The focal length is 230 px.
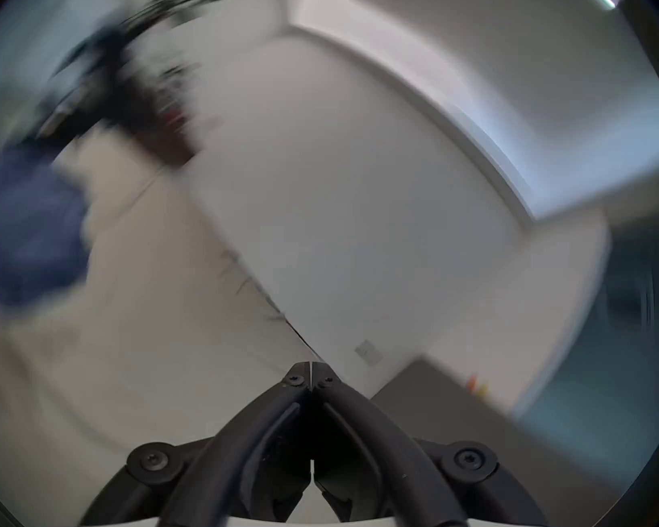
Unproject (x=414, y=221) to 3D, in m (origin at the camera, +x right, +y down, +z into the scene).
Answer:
(0.588, -0.291, 1.505)

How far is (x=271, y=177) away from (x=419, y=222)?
43.68 inches

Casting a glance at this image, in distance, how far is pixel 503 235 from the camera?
1476mm

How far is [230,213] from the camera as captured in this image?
1.531 metres

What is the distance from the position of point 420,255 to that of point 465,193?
0.663 meters

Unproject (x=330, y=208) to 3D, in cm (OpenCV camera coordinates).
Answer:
(0.8, -37.4, 152.9)

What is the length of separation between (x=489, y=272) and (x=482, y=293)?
0.173m

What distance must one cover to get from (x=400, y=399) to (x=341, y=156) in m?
1.687

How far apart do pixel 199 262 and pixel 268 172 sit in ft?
2.824

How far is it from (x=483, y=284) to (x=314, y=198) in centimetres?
135.6

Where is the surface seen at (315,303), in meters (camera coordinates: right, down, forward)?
(-0.084, 0.250, 1.409)

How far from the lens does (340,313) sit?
1.398m

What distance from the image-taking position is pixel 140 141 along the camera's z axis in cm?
102.6

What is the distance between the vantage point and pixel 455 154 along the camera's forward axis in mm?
1588

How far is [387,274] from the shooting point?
1.438m

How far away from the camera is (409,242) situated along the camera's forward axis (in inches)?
58.14

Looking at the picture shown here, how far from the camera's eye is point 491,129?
1.395 meters

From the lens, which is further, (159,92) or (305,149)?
(305,149)

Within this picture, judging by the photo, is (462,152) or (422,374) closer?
(422,374)

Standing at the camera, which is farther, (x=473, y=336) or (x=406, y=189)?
(x=406, y=189)

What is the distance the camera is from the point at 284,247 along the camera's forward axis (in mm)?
1478
